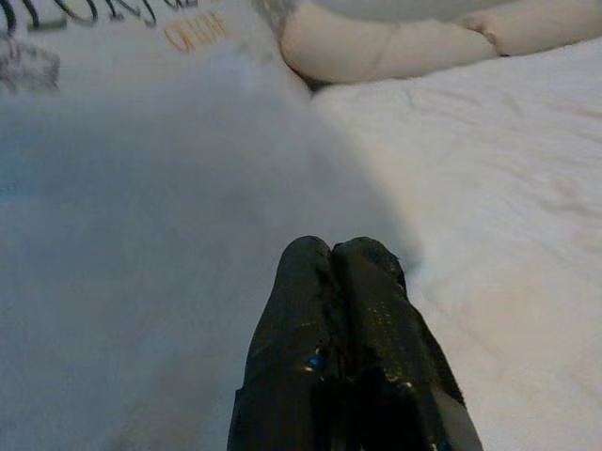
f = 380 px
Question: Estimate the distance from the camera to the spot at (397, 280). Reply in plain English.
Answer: The z-distance from the camera to the spot at (397, 280) is 8 cm.

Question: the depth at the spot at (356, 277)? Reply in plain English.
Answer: The depth of the spot at (356, 277) is 7 cm.

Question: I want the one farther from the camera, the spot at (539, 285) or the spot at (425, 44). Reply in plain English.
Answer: Seen from the camera, of the spot at (539, 285) and the spot at (425, 44) the further one is the spot at (425, 44).

